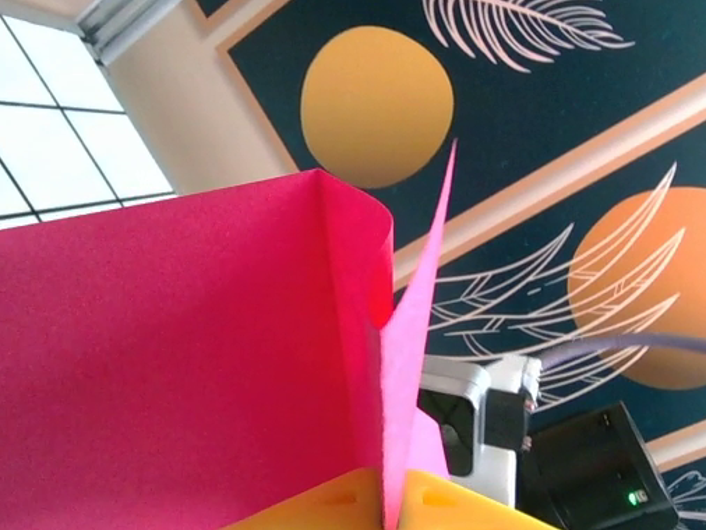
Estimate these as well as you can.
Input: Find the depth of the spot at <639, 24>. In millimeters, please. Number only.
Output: 551
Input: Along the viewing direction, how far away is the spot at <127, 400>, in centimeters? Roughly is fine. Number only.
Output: 15
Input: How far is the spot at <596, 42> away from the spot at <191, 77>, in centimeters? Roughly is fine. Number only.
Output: 47
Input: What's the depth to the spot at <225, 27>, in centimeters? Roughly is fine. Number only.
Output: 67
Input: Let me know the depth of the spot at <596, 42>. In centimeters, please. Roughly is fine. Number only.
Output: 57
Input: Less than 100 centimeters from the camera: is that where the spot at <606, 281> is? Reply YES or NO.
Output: YES
